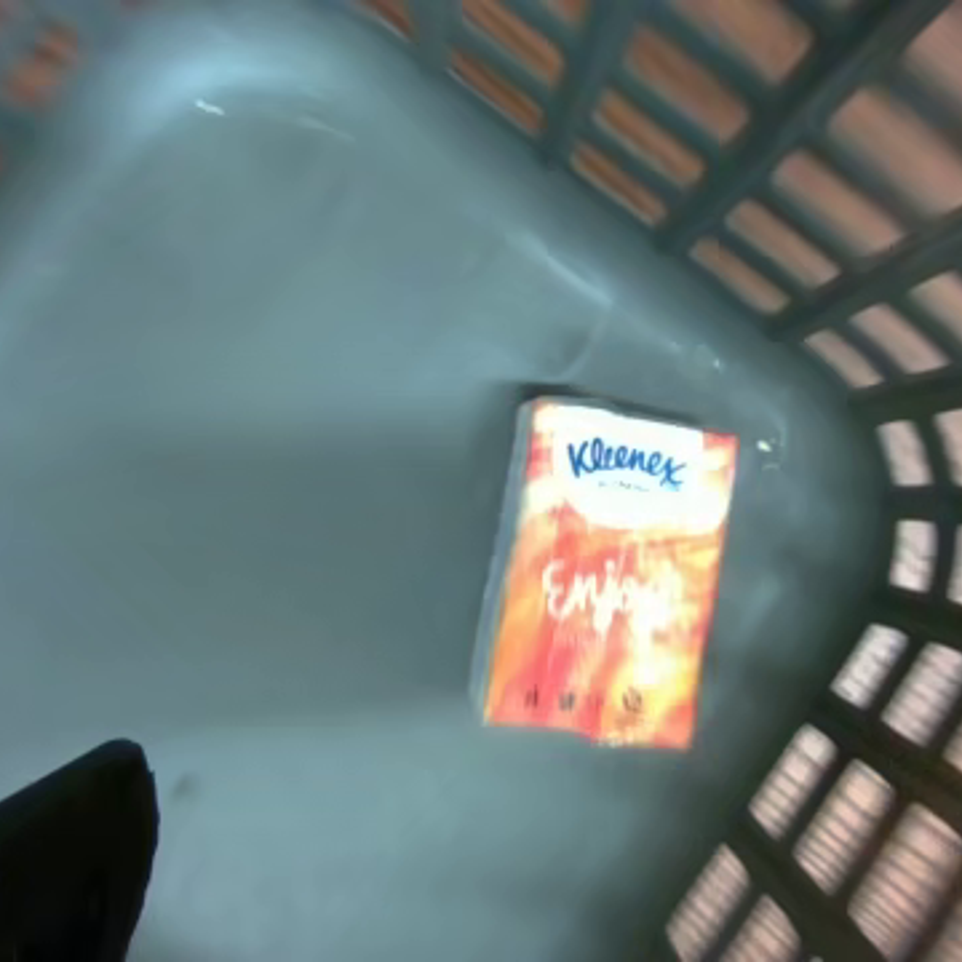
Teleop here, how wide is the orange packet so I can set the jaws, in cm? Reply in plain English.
Looks like 5.1 centimetres.
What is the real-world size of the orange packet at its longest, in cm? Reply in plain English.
It comes to about 7.4 centimetres.
